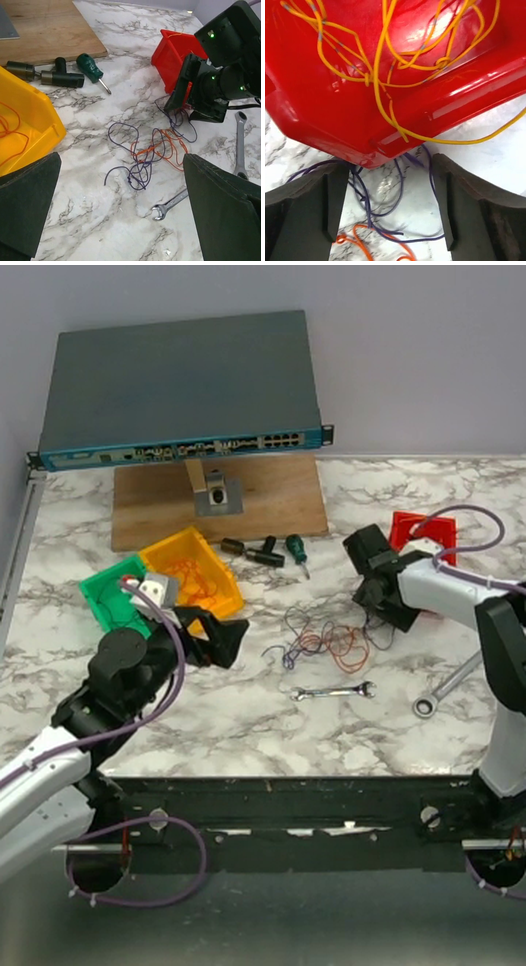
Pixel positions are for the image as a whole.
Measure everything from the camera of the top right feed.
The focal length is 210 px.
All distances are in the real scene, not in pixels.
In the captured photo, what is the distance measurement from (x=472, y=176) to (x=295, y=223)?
76 mm

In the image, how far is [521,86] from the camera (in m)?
0.10

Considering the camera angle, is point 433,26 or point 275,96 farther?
point 433,26

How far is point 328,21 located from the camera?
123 millimetres

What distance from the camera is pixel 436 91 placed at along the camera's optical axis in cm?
9.9

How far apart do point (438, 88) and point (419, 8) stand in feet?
0.19

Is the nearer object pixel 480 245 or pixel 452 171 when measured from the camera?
pixel 480 245

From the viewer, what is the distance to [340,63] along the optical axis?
12.7 centimetres

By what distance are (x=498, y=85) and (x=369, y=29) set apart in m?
0.08

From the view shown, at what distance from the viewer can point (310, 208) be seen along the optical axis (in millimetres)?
86

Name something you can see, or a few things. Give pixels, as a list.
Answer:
- red bin (332, 81)

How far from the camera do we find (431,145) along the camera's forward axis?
0.15 metres

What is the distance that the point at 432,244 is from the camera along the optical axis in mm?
171

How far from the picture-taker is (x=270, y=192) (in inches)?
3.30

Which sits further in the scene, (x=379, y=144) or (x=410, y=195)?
(x=410, y=195)

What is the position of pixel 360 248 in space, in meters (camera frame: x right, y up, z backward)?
(-0.029, -0.098, -0.175)

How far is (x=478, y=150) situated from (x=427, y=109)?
70 mm

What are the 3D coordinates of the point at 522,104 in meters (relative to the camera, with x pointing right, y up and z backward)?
(0.085, 0.017, -0.139)
